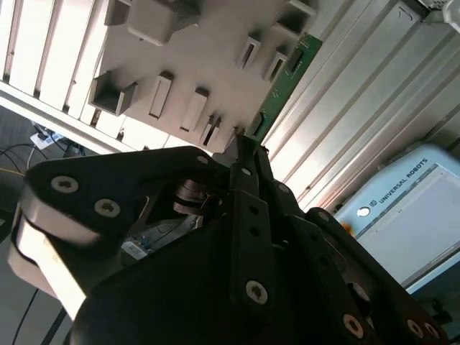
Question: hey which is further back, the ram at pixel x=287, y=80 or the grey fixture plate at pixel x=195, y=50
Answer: The grey fixture plate.

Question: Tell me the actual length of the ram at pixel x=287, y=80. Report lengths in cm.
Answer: Approximately 6.3 cm.

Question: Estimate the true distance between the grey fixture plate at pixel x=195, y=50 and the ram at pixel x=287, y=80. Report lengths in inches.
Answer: Approximately 8.2 in.

